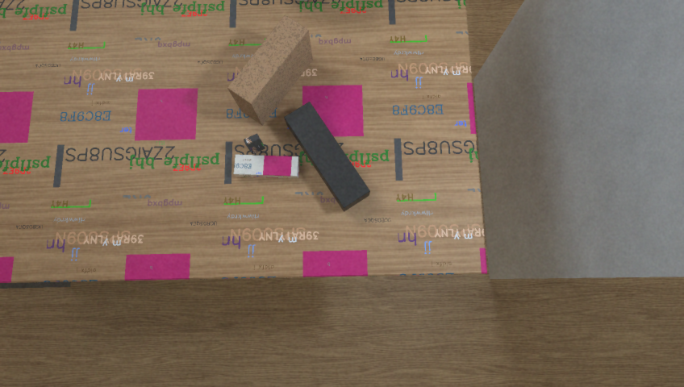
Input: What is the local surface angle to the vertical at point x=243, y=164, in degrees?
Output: 90
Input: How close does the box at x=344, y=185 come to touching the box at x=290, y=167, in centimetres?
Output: 1.3
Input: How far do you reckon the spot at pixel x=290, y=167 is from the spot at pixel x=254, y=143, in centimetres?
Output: 6.7
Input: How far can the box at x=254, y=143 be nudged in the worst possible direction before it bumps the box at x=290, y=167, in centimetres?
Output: 0.6
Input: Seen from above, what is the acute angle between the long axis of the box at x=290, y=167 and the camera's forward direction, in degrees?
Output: 86
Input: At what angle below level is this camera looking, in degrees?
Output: 79
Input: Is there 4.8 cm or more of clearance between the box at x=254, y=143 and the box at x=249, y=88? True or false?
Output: False
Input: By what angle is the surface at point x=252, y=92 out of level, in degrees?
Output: 1
